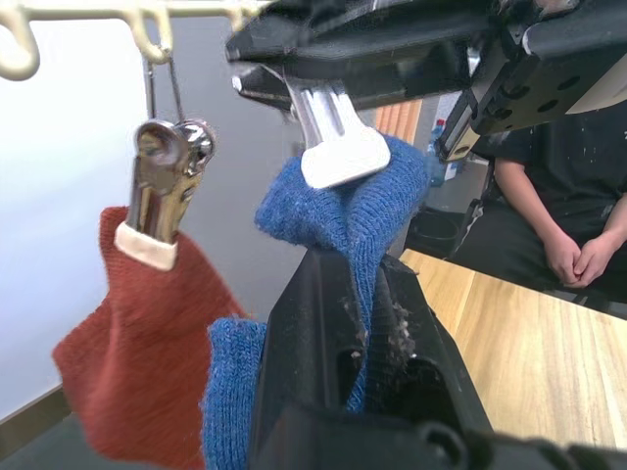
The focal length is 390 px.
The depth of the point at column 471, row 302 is 0.46 m.
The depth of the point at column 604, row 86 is 0.11 m.
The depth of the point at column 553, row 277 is 0.92 m.
